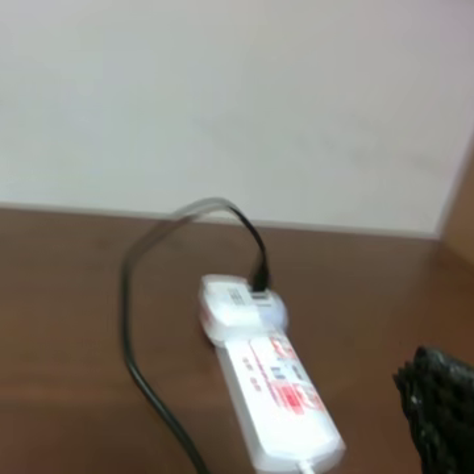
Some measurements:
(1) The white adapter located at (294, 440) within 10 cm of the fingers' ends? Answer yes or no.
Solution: No.
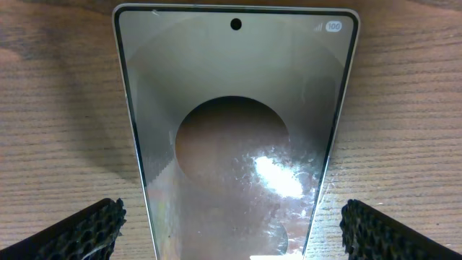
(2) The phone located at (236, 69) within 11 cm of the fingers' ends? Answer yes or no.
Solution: Yes.
